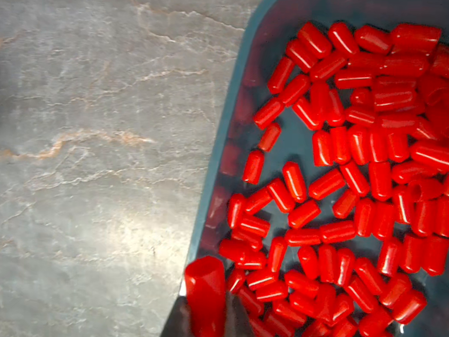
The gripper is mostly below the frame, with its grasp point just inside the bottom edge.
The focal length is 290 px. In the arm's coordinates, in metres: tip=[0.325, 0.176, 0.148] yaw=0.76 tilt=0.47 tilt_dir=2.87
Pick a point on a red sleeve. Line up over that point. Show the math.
Red sleeve: pixel (204, 284)
Spot straight below the gripper: (205, 315)
Offset right in the image: about 0.002 m
Offset up in the image: about 0.014 m
Image right, in the arm's axes = (cos(yaw), sin(yaw)) = (cos(0.76), sin(0.76)) = (0.725, 0.689)
Image up, in the arm's axes = (-sin(yaw), cos(yaw)) = (-0.689, 0.725)
Move = offset right * image right + offset up * image up = 0.002 * (0.725, 0.689) + 0.014 * (-0.689, 0.725) = (-0.008, 0.012) m
Target = tip + move = (0.325, 0.176) + (-0.008, 0.012) = (0.317, 0.188) m
Distance to move = sqrt((-0.008)^2 + 0.012^2) = 0.014 m
Lined up to begin with (within 0.02 m)? 0.014 < 0.02, so yes
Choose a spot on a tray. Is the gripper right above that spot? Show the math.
Tray: pixel (220, 176)
Spot straight below the gripper: (205, 315)
Offset right in the image: about -0.011 m (measured parallel to the ground, though from here the point appears right of the landing spot)
Offset up in the image: about 0.032 m
Image right, in the arm's axes = (cos(yaw), sin(yaw)) = (cos(0.76), sin(0.76)) = (0.725, 0.689)
Image up, in the arm's axes = (-sin(yaw), cos(yaw)) = (-0.689, 0.725)
Move = offset right * image right + offset up * image up = -0.011 * (0.725, 0.689) + 0.032 * (-0.689, 0.725) = (-0.030, 0.016) m
Target = tip + move = (0.325, 0.176) + (-0.030, 0.016) = (0.295, 0.192) m
Distance to move = sqrt((-0.030)^2 + 0.016^2) = 0.034 m
Lined up (within 0.02 m)? 0.034 >= 0.02, so no
